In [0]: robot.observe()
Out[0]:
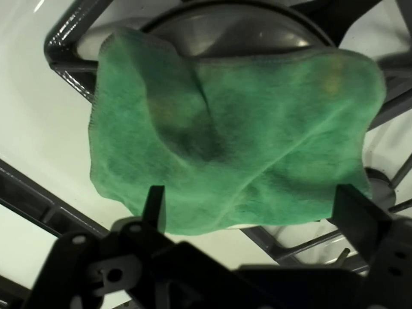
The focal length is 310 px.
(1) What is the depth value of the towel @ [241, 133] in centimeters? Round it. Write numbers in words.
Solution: sixteen centimetres
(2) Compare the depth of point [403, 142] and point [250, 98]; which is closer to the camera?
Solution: point [250, 98]
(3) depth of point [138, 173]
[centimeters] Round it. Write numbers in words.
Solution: seventeen centimetres
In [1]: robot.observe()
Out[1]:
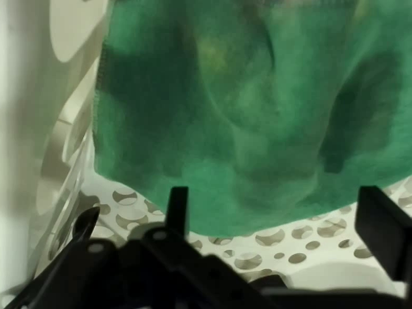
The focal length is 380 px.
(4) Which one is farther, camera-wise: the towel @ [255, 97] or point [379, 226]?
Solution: the towel @ [255, 97]
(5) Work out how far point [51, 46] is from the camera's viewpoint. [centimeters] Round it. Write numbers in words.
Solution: twelve centimetres
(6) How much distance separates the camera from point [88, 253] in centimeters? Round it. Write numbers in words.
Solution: eleven centimetres
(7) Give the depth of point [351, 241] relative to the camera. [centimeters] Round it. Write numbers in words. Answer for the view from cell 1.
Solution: thirty-four centimetres
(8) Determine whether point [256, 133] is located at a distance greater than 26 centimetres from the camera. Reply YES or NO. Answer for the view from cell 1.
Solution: NO
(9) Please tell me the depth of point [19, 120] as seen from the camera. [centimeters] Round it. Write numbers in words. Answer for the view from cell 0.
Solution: thirty-two centimetres
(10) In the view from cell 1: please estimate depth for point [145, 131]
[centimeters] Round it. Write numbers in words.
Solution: nineteen centimetres
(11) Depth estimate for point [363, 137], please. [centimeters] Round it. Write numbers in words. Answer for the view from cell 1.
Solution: nineteen centimetres
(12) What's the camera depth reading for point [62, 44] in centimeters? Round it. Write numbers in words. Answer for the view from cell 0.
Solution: twenty-six centimetres
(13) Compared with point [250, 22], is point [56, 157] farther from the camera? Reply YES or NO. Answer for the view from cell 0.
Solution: YES
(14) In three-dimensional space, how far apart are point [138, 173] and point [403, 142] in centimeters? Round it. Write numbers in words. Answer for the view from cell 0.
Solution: thirty-one centimetres
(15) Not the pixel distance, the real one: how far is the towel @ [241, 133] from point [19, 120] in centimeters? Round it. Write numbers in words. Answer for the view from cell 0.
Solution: twenty-seven centimetres
